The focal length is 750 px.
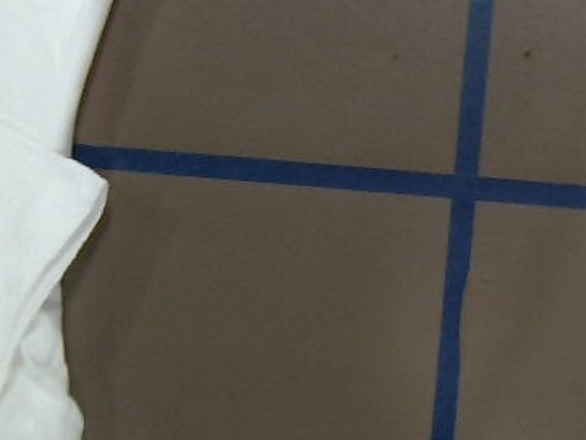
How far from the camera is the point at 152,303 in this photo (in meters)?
0.324

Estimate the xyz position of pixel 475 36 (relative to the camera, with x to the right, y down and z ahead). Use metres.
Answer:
(0.075, -0.076, 0.303)

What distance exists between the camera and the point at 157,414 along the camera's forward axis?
0.324 meters

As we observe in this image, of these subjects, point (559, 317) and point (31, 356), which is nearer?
point (559, 317)

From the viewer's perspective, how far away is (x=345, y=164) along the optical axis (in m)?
0.311

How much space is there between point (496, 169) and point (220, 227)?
117 mm

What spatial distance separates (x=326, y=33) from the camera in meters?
0.312

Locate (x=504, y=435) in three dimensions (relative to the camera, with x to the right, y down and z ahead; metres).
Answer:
(0.088, 0.090, 0.303)

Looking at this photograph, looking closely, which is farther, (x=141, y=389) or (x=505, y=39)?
(x=141, y=389)

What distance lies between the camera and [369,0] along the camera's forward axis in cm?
30.9

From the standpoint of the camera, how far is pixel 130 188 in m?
0.325

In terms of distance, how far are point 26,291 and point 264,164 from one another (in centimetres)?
11.0

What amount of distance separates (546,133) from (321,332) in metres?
0.125

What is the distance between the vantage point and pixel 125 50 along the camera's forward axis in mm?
325

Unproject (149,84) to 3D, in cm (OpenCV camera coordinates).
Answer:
(-5.9, -5.6, 32.4)

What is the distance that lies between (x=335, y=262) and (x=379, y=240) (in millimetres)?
21

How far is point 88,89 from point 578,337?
230 millimetres

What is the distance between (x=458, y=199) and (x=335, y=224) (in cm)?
5.2

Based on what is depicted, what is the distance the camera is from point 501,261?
0.302m

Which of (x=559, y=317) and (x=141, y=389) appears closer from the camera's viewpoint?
(x=559, y=317)

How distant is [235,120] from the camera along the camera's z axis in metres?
0.318
